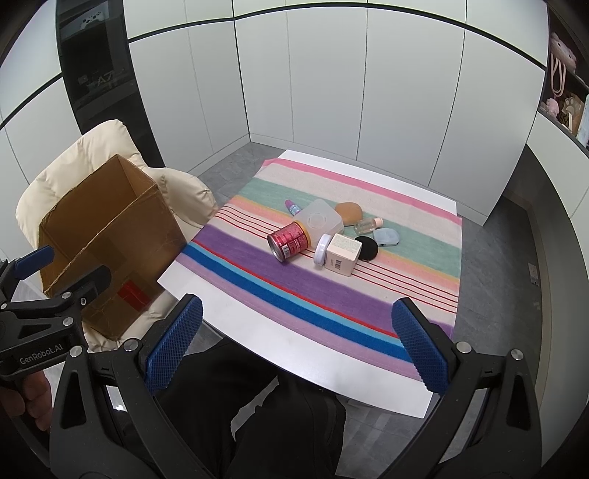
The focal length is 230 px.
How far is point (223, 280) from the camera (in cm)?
39.6
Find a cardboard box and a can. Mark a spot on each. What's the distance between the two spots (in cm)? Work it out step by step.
Cardboard box: at (342, 253), depth ≈ 36.7 cm
Can: at (287, 241), depth ≈ 39.0 cm
Gap across the image ≈ 9.3 cm
Depth gap = 39.0 - 36.7 = 2.3 cm
Straight-line distance = √(gap across the image² + depth gap²) = √(9.3² + 2.3²) = 9.6 cm
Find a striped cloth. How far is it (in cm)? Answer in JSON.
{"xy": [344, 313], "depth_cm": 34.9}
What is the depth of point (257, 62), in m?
1.171
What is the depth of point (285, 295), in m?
0.376
